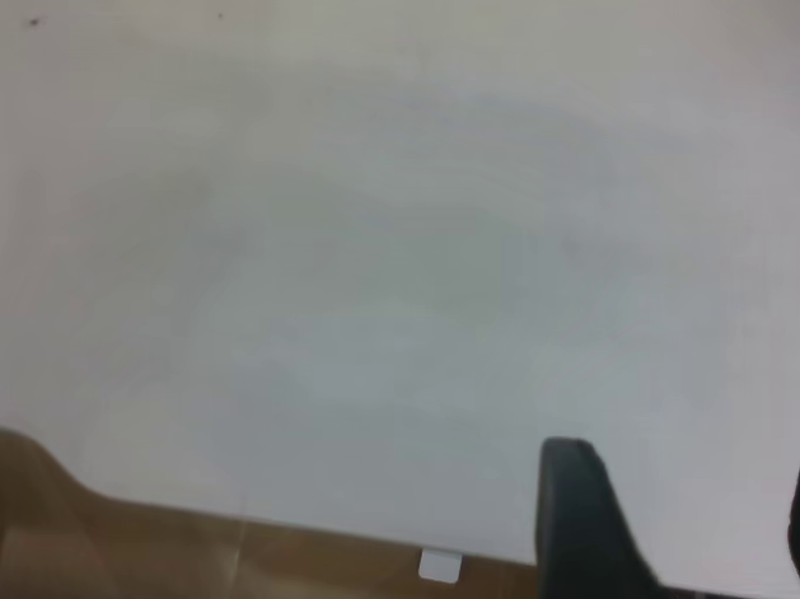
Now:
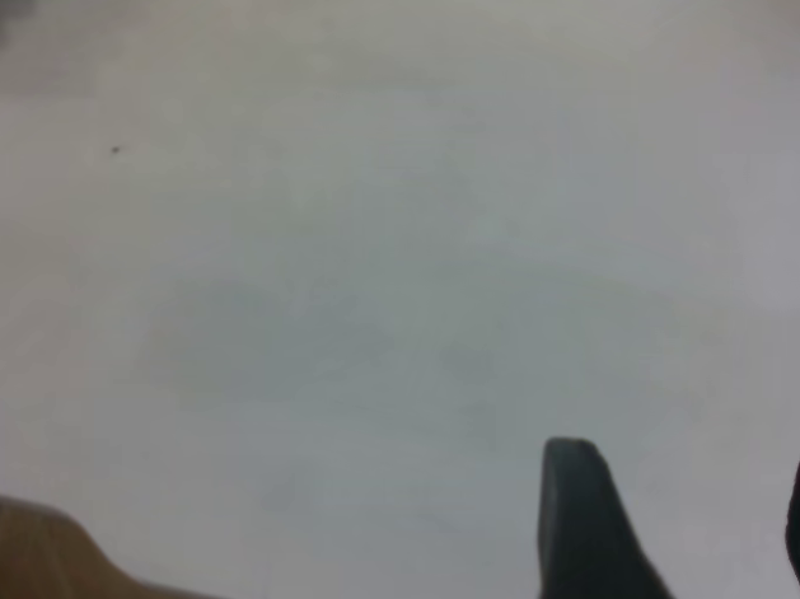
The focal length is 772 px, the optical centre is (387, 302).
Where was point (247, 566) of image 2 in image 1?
[222, 476]
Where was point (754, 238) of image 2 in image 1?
[741, 101]
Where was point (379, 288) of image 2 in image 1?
[343, 173]
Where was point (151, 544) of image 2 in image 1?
[120, 460]
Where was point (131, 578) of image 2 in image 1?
[102, 495]
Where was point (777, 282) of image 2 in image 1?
[763, 150]
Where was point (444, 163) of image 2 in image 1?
[408, 24]
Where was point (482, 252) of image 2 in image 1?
[453, 128]
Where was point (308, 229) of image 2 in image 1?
[260, 108]
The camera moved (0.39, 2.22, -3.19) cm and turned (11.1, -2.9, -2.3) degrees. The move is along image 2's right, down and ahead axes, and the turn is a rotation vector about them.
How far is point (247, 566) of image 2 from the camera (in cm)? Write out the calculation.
Match in image 1: (222, 476)
Lens distortion: small
Without the rotation = (222, 476) rotated by (-11.1, 2.9, 2.3) degrees = (243, 633)
Parallax in y = 633 - 566 = 67 px
Pixels from centre = 633 - 302 = 331 px
Depth = (focal length * move down - pixels from centre * move ahead) / parallax = (772 * 2.22 - 331 * (-3.19)) / 67 = (1713.84 - (-1055.89)) / 67 = 2769.73 / 67 = 41.3 cm
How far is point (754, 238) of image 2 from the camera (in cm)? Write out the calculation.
Match in image 1: (741, 101)
Lens distortion: small
Without the rotation = (741, 101) rotated by (-11.1, 2.9, 2.3) degrees = (783, 267)
Parallax in x = 783 - 754 = 29 px
Pixels from centre = 783 - 387 = 396 px
Depth = (focal length * move right - pixels from centre * move ahead) / parallax = (772 * 0.39 - 396 * (-3.19)) / 29 = (301.08 - (-1263.24)) / 29 = 1564.32 / 29 = 53.9 cm
